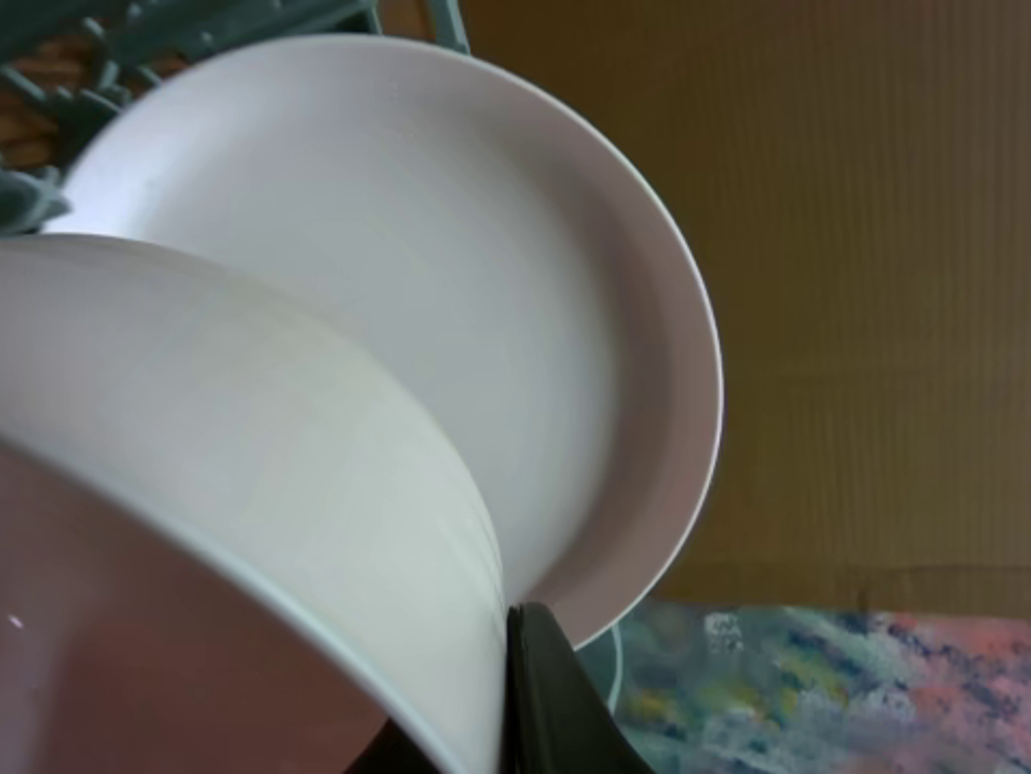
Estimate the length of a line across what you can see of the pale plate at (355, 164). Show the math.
Real size ≈ 16.0 cm
Edges: (189, 72), (706, 489)
Apparent size = √((706 - 189)² + (489 - 72)²) = 664 px
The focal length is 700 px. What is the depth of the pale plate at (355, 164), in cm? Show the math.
Distance from the camera = focal length × real size / apparent size = 700 × 16.0 / 664 = 16.9 cm
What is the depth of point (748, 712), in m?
0.65
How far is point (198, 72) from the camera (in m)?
0.15
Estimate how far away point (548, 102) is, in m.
0.15
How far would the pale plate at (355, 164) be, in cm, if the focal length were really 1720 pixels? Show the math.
Distance from the camera = focal length × real size / apparent size = 1720 × 16.0 / 664 = 41.4 cm
